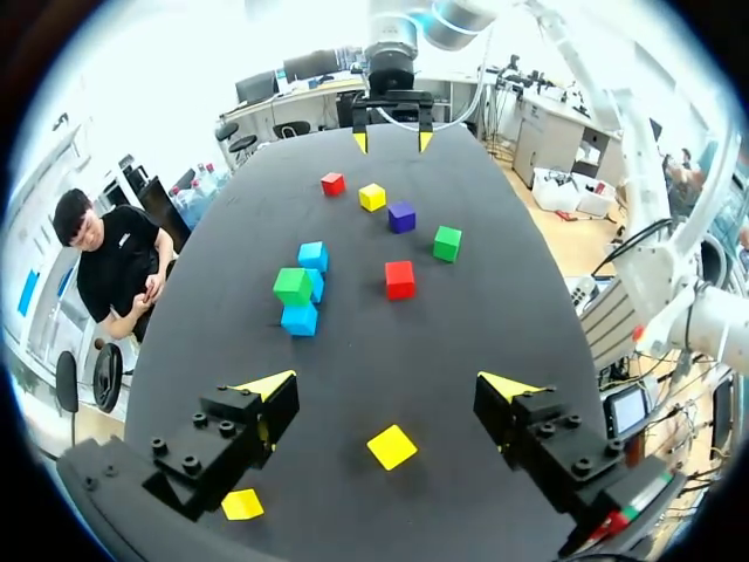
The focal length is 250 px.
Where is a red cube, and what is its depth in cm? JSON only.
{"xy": [399, 272], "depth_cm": 27.3}
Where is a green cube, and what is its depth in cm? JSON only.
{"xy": [448, 237], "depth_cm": 29.9}
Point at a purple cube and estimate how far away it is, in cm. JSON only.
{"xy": [402, 216], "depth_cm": 32.7}
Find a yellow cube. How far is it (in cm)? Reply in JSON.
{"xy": [391, 447], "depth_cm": 17.0}
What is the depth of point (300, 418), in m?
0.212
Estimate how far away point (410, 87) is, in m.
0.294
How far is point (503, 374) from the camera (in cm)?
22.3
